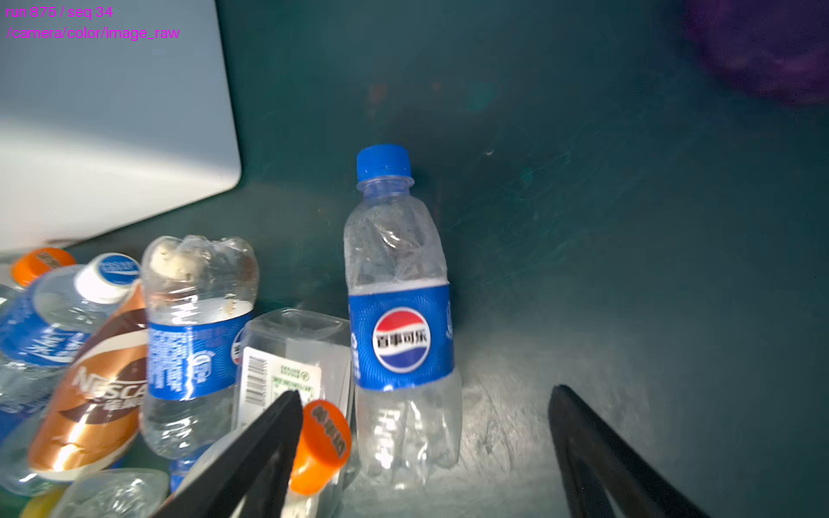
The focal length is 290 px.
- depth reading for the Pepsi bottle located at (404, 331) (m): 0.133
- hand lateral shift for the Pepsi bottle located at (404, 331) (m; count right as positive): -0.004
